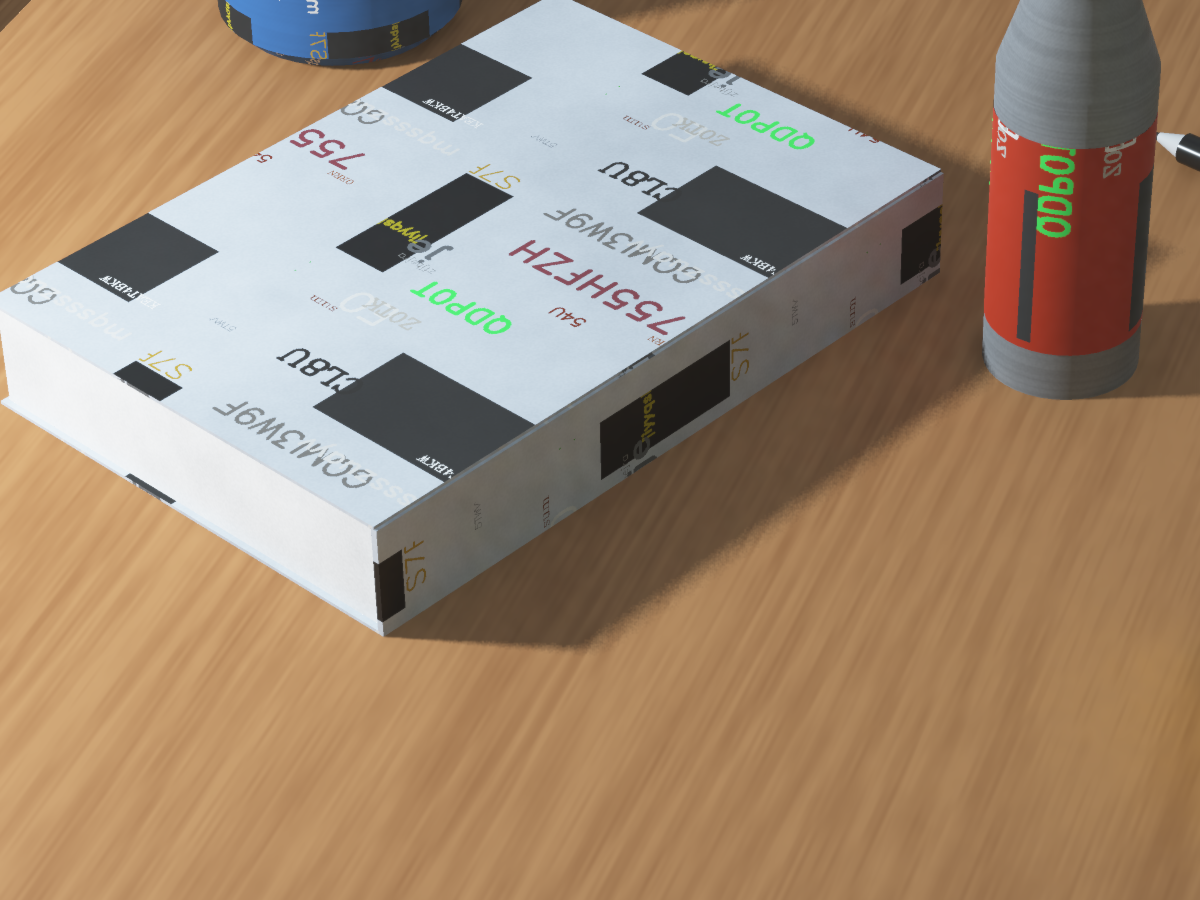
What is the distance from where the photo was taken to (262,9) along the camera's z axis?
1202 millimetres

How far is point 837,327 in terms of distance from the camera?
1.083 m

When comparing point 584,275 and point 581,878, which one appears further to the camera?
point 584,275

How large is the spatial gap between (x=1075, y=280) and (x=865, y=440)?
0.072 meters

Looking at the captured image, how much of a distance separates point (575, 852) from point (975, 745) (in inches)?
4.13

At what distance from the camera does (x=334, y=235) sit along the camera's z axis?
1.070 meters

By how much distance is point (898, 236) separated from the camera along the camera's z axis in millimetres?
1087

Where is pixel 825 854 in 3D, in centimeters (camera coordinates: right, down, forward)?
(5.4, 9.6, 91.3)

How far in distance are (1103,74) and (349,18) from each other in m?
0.289

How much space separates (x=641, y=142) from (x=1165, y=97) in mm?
184

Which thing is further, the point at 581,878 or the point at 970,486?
the point at 970,486

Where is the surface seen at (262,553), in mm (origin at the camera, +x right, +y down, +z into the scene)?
(-89, 27, 1010)

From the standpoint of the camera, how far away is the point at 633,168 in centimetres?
109.5

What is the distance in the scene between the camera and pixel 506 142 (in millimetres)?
1107

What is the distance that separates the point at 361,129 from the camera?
1.115m

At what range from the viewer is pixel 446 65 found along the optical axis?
1.143 metres

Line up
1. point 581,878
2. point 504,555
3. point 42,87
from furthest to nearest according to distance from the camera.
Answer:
point 42,87, point 504,555, point 581,878

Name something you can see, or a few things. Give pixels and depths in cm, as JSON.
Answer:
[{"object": "book", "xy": [466, 303], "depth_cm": 104.1}]
